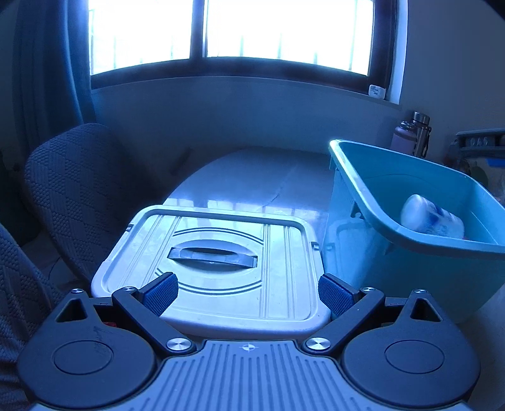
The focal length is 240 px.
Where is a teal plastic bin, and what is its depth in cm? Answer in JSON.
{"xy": [383, 187], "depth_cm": 35.8}
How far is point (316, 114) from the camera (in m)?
0.69
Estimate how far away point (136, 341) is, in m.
0.06
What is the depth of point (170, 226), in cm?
38.7
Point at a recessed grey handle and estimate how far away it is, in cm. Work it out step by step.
Pixel: (220, 251)
Endpoints: (172, 247), (257, 256)
Size in pixels = √((257 − 172)² + (256 − 247)²) = 85 px
True size ≈ 13.1 cm
Distance = focal length × true size / size in pixels = 240 × 13.1 / 85 = 37.0 cm
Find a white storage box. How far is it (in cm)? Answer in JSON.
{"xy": [248, 271], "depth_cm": 31.8}
